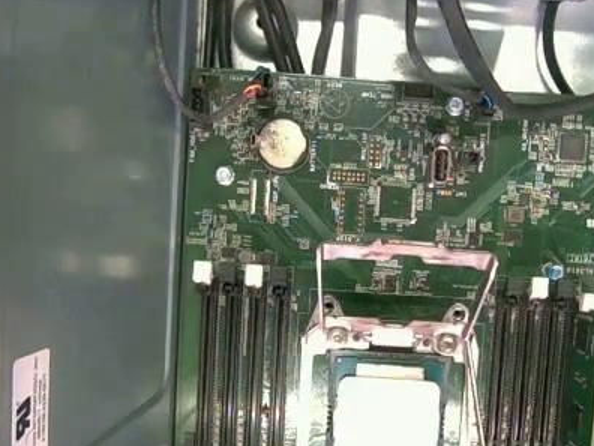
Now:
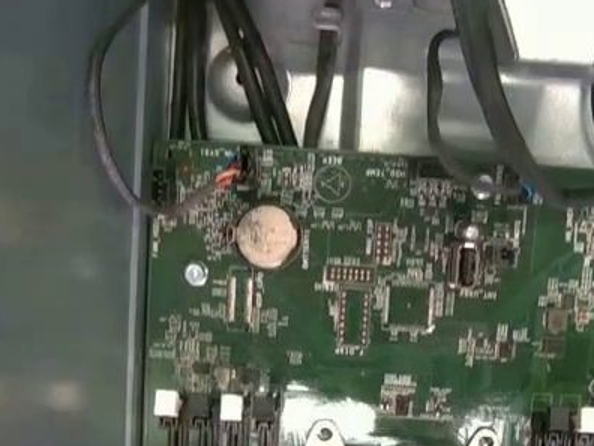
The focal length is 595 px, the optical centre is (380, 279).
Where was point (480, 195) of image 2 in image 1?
[453, 113]
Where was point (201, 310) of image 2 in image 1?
[228, 205]
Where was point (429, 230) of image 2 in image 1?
[412, 141]
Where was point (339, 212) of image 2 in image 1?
[340, 126]
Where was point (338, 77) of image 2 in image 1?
[339, 23]
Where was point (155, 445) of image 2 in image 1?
[190, 310]
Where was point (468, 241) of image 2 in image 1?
[442, 145]
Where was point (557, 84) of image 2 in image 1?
[515, 28]
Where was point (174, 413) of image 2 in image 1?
[208, 281]
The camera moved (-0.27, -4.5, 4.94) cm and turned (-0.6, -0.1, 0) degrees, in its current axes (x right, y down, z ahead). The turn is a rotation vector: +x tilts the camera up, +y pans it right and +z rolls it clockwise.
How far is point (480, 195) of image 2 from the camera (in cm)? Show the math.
Same point in image 1: (453, 113)
Lens distortion: small
With the camera's turn undone = (453, 113) rotated by (0.6, 0.1, 0) degrees = (454, 106)
Disparity in y = 106 - 195 = -89 px
Pixels from centre = 106 - 279 = -173 px
Depth = (focal length × move down - pixels from centre × move ahead) / disparity = (595 × (-4.5) - (-173) × 4.94) / (-89) = (-2677.5 - (-854.62)) / (-89) = -1822.88 / (-89) = 20.5 cm
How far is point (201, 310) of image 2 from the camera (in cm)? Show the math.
Same point in image 1: (228, 205)
Lens distortion: small
With the camera's turn undone = (228, 205) rotated by (0.6, 0.1, 0) degrees = (229, 199)
Disparity in y = 199 - 310 = -111 px
Pixels from centre = 199 - 279 = -80 px
Depth = (focal length × move down - pixels from centre × move ahead) / disparity = (595 × (-4.5) - (-80) × 4.94) / (-111) = (-2677.5 - (-395.2)) / (-111) = -2282.3 / (-111) = 20.6 cm
